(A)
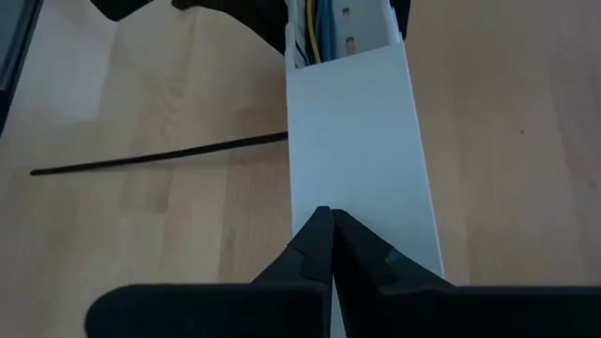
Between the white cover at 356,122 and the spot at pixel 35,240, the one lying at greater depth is the spot at pixel 35,240.
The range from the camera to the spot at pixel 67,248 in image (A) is 9 in.
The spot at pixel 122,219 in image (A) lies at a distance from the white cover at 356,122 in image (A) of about 7 in.
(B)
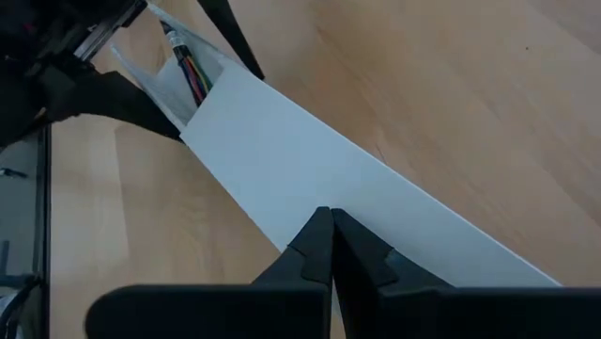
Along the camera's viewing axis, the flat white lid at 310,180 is 5 in out.
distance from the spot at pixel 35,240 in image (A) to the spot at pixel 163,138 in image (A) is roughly 5 in
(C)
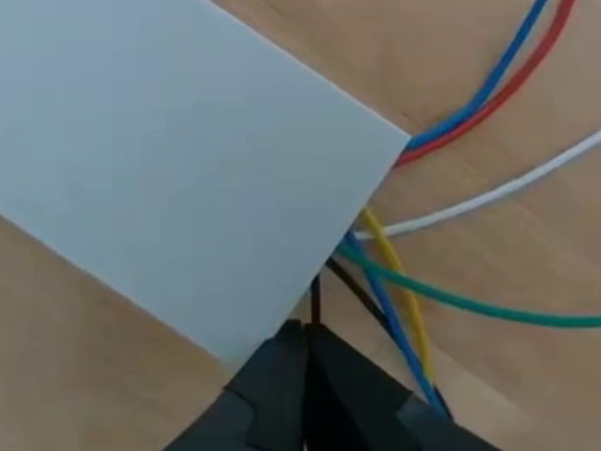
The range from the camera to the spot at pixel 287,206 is 4 in.
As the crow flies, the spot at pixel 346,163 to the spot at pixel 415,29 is 3 in.
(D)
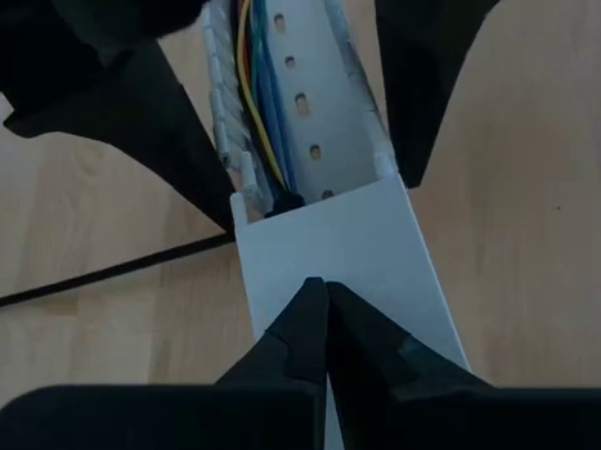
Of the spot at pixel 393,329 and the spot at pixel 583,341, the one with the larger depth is the spot at pixel 583,341.
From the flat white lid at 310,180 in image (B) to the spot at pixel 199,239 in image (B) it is 4 in.
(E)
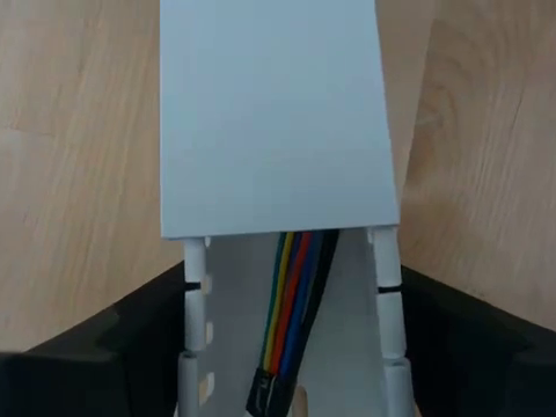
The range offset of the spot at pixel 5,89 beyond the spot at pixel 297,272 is 2 in.
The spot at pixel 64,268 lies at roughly 5 in from the camera.
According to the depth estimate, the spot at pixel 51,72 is 6 in from the camera.
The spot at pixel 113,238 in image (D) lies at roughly 8 in from the camera.
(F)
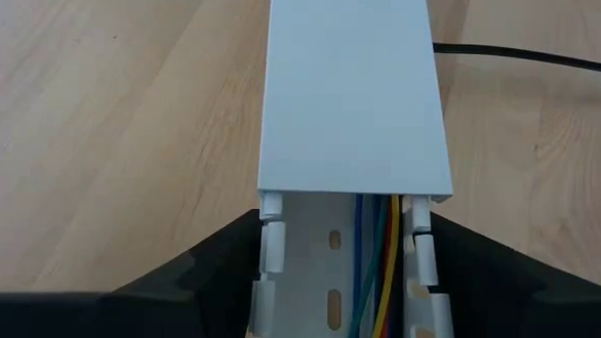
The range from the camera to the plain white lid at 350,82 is 4 in.
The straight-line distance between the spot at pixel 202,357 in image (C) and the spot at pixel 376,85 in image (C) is 4 in.
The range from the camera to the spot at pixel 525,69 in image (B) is 5 in.
